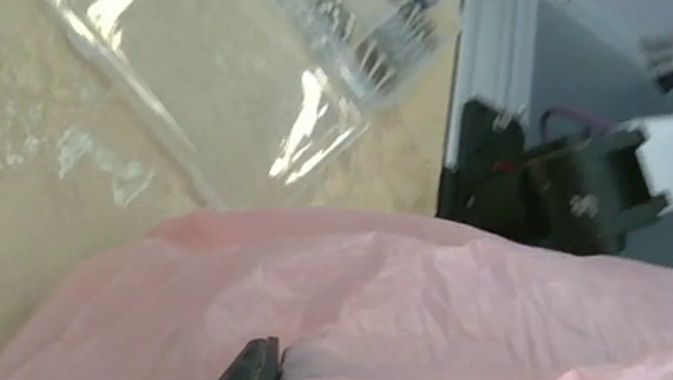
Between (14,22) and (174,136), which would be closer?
(14,22)

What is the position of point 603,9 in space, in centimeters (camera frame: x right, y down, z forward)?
(28.5, -19.2, 79.1)

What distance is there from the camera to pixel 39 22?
42.9 centimetres

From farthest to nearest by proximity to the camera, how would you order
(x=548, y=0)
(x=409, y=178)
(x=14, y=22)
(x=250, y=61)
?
1. (x=548, y=0)
2. (x=409, y=178)
3. (x=250, y=61)
4. (x=14, y=22)

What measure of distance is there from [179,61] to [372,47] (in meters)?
0.164

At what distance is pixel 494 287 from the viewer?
14.8cm

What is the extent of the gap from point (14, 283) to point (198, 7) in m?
0.223

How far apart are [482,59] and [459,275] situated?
535 mm

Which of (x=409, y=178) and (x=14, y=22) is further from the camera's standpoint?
(x=409, y=178)

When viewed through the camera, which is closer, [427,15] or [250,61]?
[250,61]

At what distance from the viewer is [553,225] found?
506mm

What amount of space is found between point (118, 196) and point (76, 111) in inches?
2.21

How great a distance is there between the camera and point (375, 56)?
57.5cm

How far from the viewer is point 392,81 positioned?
0.582 m

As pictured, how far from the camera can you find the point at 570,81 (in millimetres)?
732

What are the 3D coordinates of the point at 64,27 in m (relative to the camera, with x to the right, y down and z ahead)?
(-0.165, -0.098, 0.438)

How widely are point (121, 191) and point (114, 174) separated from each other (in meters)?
0.011

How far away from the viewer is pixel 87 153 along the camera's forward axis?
1.401ft

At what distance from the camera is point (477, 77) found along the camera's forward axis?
64.7cm

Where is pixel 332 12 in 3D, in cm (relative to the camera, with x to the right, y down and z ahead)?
(-0.4, -13.4, 56.0)

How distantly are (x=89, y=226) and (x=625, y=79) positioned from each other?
60.7 centimetres

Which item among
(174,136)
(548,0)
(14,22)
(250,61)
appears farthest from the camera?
(548,0)

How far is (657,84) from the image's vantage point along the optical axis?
831 millimetres
